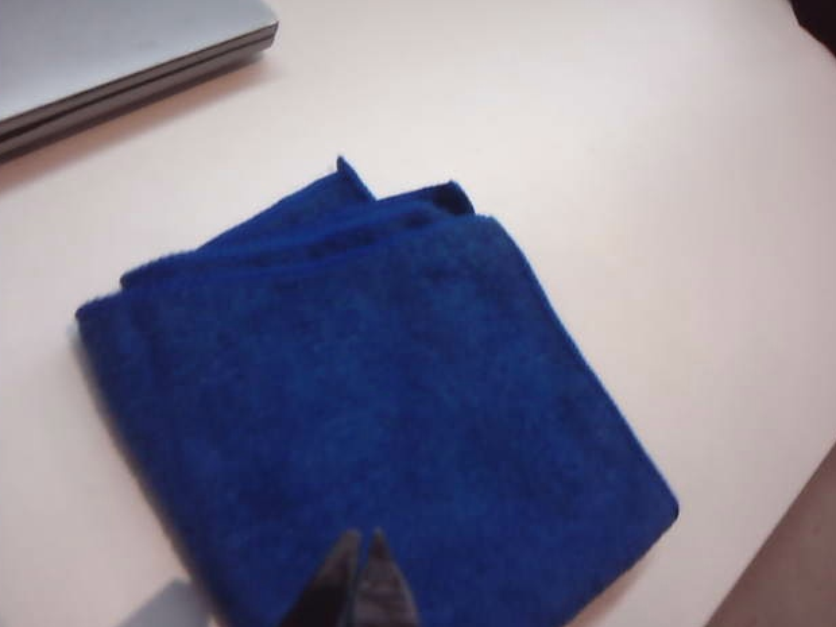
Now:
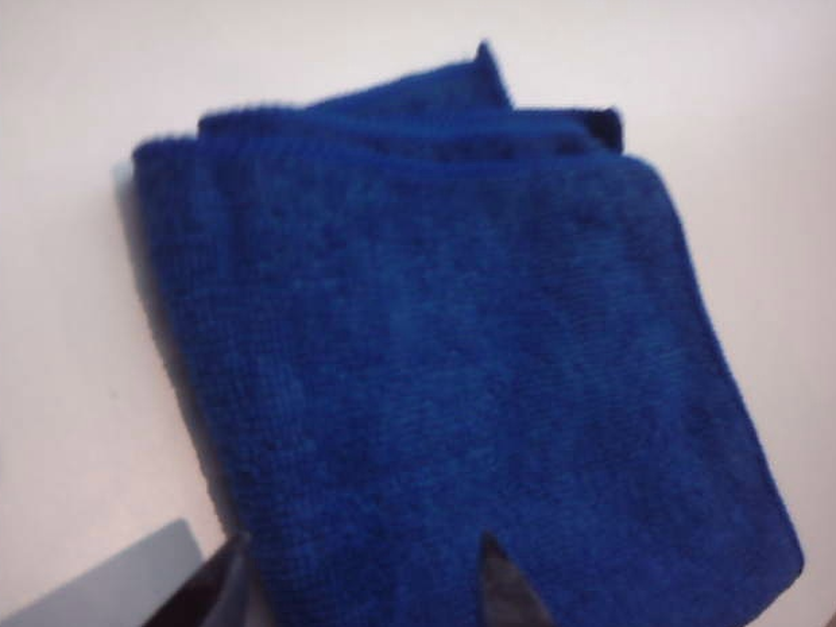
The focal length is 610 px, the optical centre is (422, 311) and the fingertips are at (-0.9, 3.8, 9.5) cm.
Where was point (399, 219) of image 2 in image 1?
[285, 311]
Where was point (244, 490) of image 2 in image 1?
[189, 537]
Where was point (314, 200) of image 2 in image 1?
[208, 316]
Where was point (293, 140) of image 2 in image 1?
[186, 277]
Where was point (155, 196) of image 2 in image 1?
[94, 342]
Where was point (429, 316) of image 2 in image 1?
[321, 379]
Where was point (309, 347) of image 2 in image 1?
[220, 424]
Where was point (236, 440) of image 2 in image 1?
[177, 504]
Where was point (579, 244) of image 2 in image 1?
[435, 294]
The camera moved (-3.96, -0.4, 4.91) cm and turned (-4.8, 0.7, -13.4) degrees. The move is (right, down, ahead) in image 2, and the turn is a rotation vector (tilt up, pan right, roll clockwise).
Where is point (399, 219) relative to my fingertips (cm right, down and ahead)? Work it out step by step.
In image 1: (285, 311)
Lens distortion: small
Without the rotation = (285, 311) rotated by (4.8, -0.7, 13.4) degrees = (286, 227)
Shift in x = 286 - 399 = -113 px
Pixels from centre = 286 - 422 = -136 px
Depth = (focal length * move right - pixels from centre * move ahead) / shift = (610 * (-3.96) - (-136) * 4.91) / (-113) = (-2415.6 - (-667.76)) / (-113) = -1747.84 / (-113) = 15.5 cm
Right of the camera = (x - centre x) * depth / focal length = (399 - 422) * 15.5 / 610 = -0.6 cm
Down from the camera = (y - centre y) * depth / focal length = (219 - 311) * 15.5 / 610 = -2.3 cm
From the fingertips = (right, down, depth) - fingertips = (-0.6, -2.3, 15.5) - (-0.9, 3.8, 9.5) = (0.3, -6.1, 6.0) cm
Would closing now pinch that exact spot? no
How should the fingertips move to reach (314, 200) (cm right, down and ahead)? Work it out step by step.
In image 1: (208, 316)
Lens distortion: small
Without the rotation = (208, 316) rotated by (4.8, -0.7, 13.4) degrees = (209, 214)
Shift in x = 209 - 314 = -105 px
Pixels from centre = 209 - 422 = -213 px
Depth = (focal length * move right - pixels from centre * move ahead) / shift = (610 * (-3.96) - (-213) * 4.91) / (-105) = (-2415.6 - (-1045.83)) / (-105) = -1369.77 / (-105) = 13.0 cm
Right of the camera = (x - centre x) * depth / focal length = (314 - 422) * 13.0 / 610 = -2.3 cm
Down from the camera = (y - centre y) * depth / focal length = (200 - 311) * 13.0 / 610 = -2.4 cm
From the fingertips = (right, down, depth) - fingertips = (-2.3, -2.4, 13.0) - (-0.9, 3.8, 9.5) = (-1.4, -6.2, 3.5) cm
Would closing now pinch that exact spot? no
